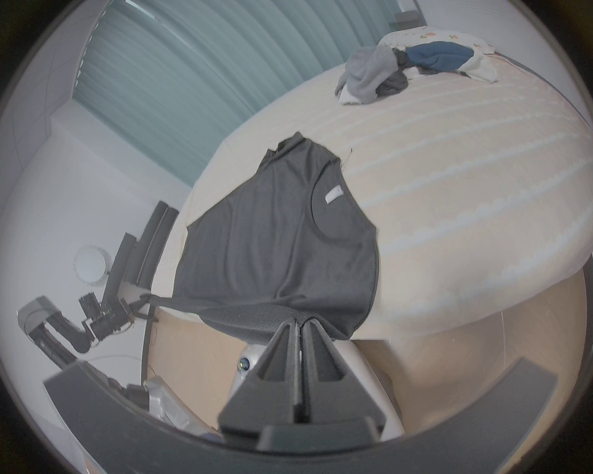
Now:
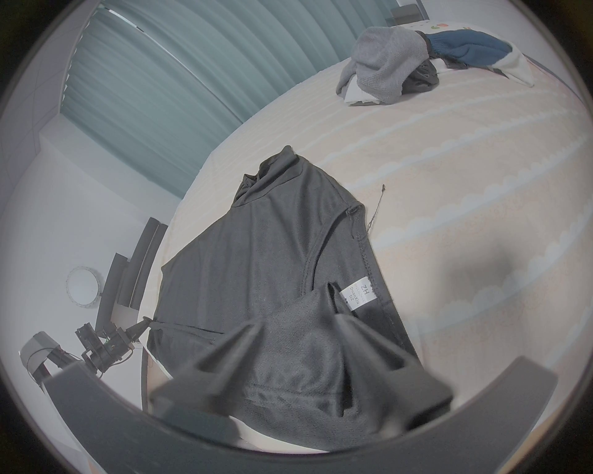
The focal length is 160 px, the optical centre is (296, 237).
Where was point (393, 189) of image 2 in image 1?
[356, 150]
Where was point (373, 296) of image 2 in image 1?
[342, 193]
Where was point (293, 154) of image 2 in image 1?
[301, 137]
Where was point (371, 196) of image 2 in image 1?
[344, 154]
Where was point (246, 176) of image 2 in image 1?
[268, 150]
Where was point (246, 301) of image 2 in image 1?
[271, 215]
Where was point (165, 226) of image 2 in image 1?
[173, 209]
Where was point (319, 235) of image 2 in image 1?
[316, 174]
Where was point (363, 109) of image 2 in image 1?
[350, 107]
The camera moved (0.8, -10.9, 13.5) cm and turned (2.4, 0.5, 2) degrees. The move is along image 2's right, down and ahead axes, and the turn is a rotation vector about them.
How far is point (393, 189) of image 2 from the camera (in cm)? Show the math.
Match in image 1: (356, 150)
Lens distortion: too large to triangulate
Estimated depth ≈ 14.8 cm
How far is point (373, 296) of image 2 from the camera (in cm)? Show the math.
Match in image 1: (342, 193)
Lens distortion: too large to triangulate
Estimated depth ≈ 11.4 cm
